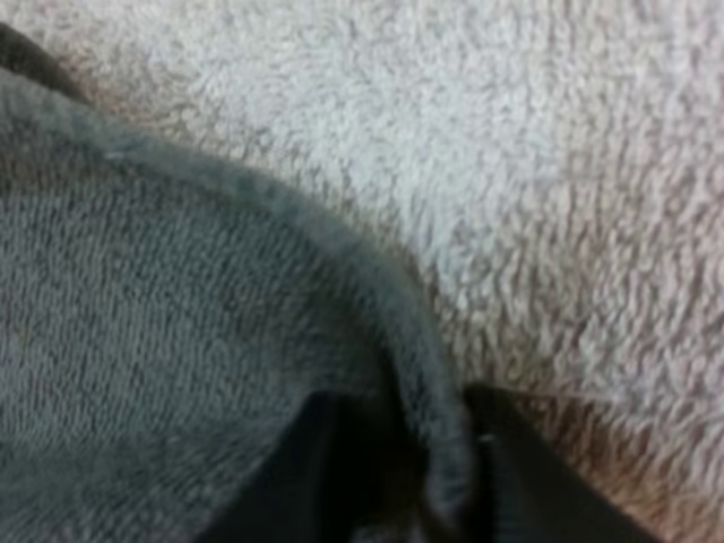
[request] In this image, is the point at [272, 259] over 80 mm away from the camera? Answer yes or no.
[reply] yes
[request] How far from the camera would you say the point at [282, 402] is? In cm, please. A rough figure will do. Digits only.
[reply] 13
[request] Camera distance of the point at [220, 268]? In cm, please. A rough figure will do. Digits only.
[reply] 13
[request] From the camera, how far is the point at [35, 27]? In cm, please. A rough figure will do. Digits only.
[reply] 16
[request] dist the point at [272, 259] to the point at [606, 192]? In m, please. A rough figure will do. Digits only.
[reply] 0.06
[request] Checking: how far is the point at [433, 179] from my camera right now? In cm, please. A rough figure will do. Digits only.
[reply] 12
